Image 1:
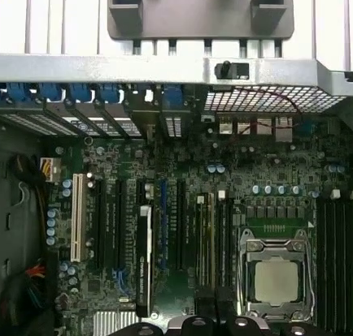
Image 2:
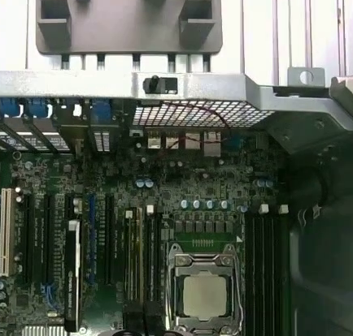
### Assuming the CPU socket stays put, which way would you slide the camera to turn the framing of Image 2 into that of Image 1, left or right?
Left

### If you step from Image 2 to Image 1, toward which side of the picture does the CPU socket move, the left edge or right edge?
Right edge

